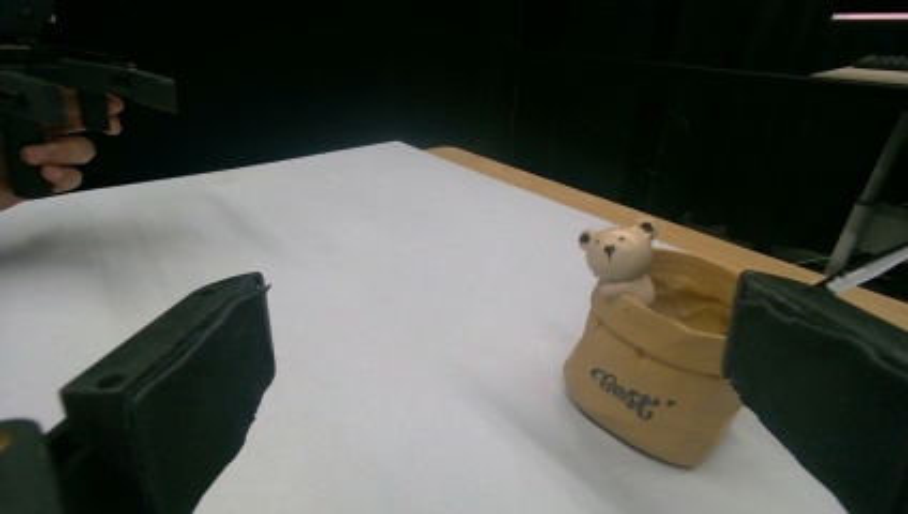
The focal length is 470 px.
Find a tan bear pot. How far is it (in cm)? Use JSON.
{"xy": [647, 386], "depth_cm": 20.5}
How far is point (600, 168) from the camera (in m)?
1.641
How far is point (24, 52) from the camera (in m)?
0.321
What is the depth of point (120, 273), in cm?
36.8
